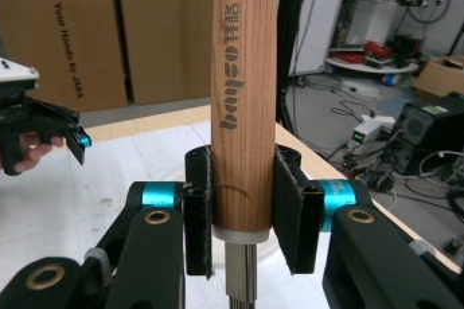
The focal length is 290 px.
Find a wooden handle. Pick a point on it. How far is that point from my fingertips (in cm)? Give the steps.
Where the fingertips would meet: pixel (232, 176), depth ≈ 11.2 cm
Wooden handle: pixel (244, 42), depth ≈ 9.1 cm
Ahead = object depth − fingertip depth = 9.1 − 11.2 = -2.1 cm
Right of the fingertips ≈ 0.2 cm
Down from the fingertips ≈ -4.3 cm
Total distance = √(ahead² + right² + down²) = √((-2.1)² + 0.2² + (-4.3)²) = 4.8 cm
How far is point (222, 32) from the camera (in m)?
0.093
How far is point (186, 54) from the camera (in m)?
2.072
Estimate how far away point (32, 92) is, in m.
1.851
